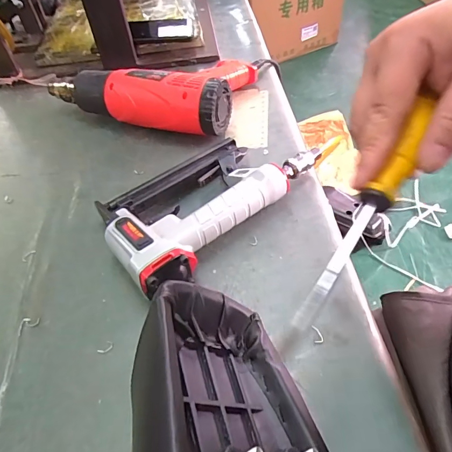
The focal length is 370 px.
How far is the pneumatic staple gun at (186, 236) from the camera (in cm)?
38.5
